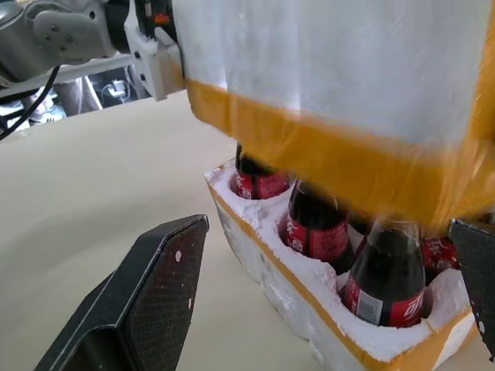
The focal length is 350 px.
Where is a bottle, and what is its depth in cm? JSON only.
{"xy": [384, 286], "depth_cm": 21.2}
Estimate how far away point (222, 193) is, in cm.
34.4
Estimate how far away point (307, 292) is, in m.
0.24
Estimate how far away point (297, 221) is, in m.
0.27
